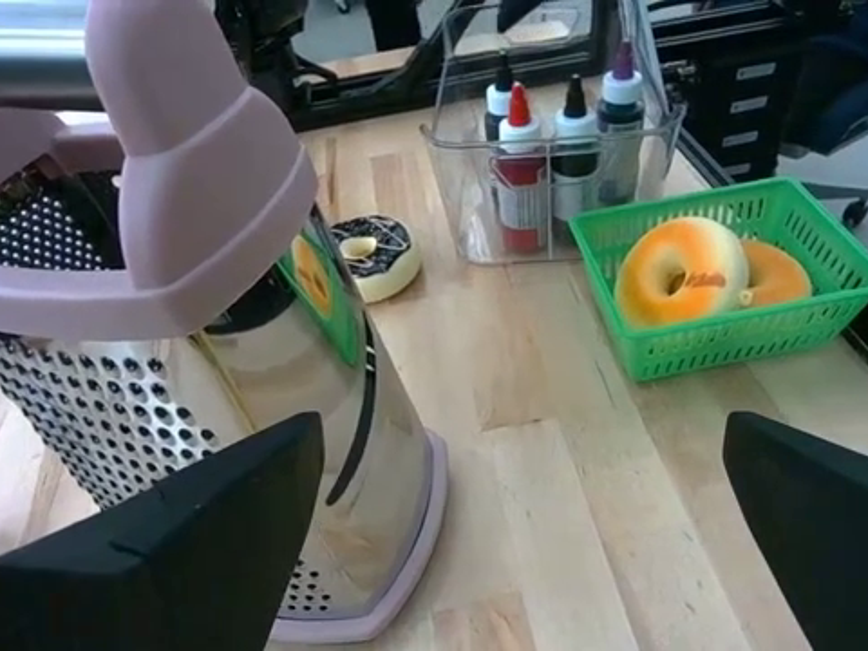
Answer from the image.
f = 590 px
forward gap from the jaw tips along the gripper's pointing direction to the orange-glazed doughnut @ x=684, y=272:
0.242 m.
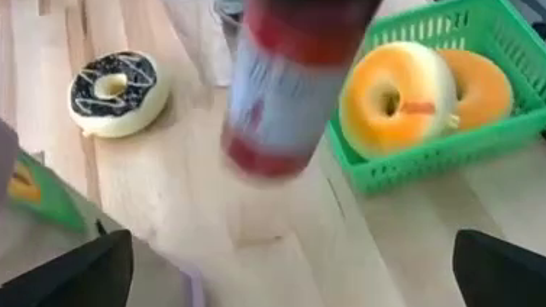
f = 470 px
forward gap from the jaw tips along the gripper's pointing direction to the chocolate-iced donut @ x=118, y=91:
0.283 m.
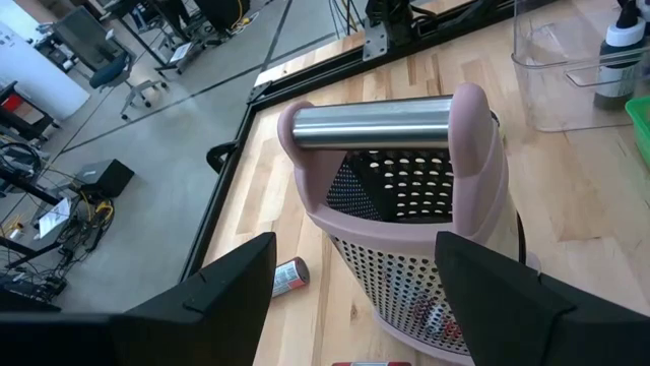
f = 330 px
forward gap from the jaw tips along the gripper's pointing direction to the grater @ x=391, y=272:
0.076 m.
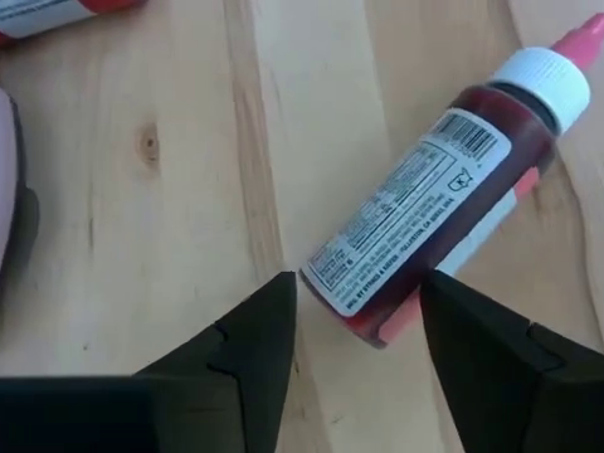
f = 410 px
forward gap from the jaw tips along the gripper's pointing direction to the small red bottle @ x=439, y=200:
0.005 m.
